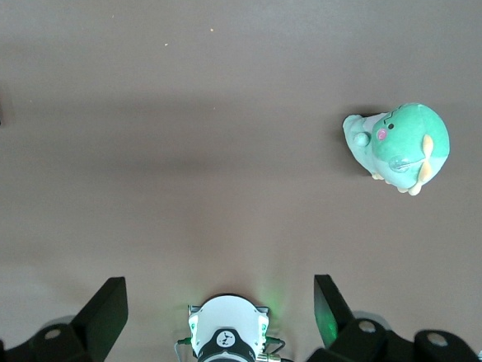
Straight-line range from the fingertips to the plush toy: 36.6 centimeters.
